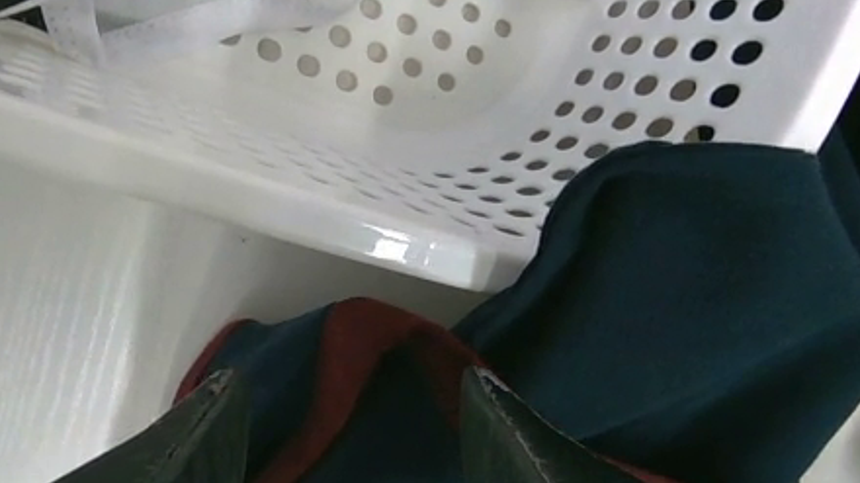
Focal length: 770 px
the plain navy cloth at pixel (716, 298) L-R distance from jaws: right by 72 millimetres
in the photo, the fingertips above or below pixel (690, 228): below
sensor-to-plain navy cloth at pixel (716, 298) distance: 150 millimetres
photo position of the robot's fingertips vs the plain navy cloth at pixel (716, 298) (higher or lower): lower
